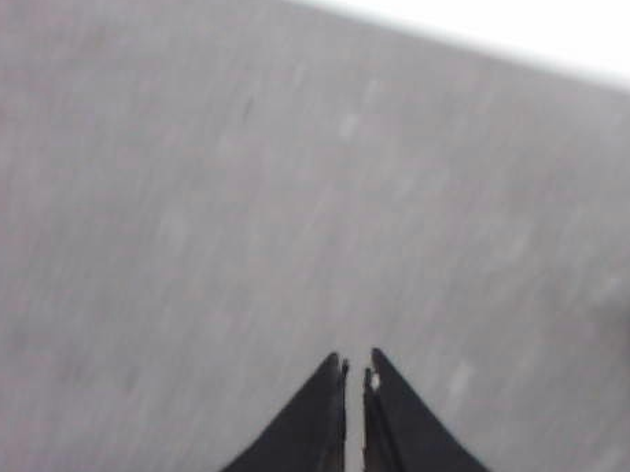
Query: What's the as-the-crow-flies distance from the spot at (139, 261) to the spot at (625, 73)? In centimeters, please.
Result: 65.0 cm
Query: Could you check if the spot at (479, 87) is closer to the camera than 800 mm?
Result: yes
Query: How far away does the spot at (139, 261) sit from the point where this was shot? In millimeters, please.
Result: 315 mm
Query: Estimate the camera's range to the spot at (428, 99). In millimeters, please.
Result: 555 mm
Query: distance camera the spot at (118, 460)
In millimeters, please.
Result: 232 mm
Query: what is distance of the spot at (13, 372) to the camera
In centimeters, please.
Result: 25.1 cm
